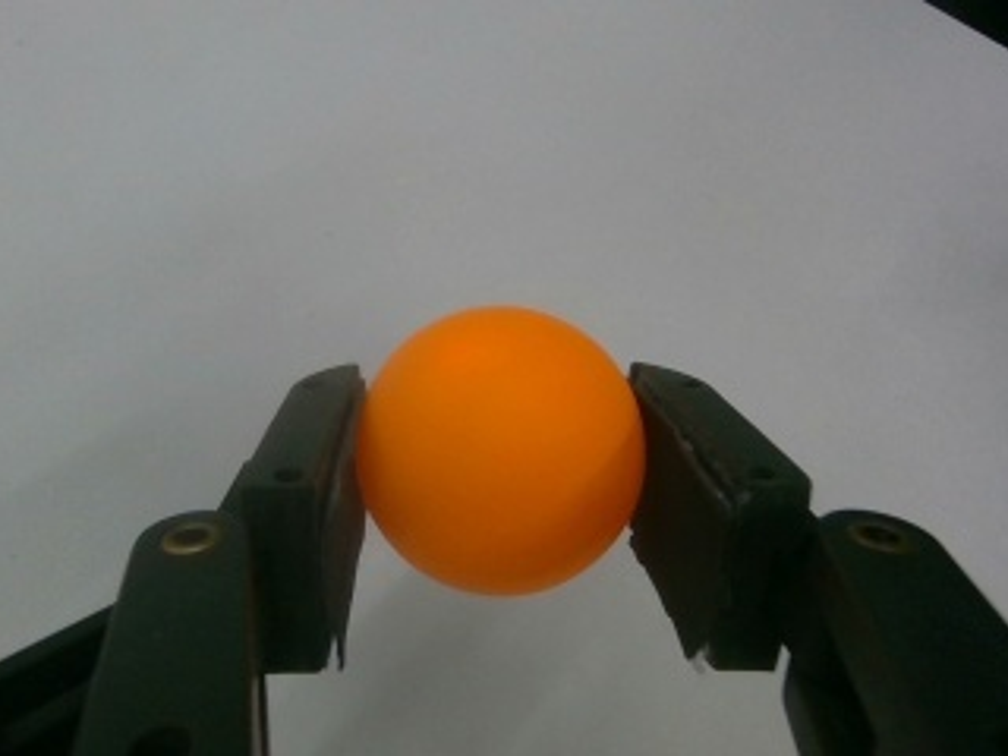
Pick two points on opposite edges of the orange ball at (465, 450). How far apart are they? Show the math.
True size ≈ 3.4 cm
Edges: (357, 450), (644, 450)
Size in the image = 644 - 357 = 287 px
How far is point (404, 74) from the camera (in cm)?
25.5
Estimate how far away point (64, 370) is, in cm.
16.9
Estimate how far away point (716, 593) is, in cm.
6.8
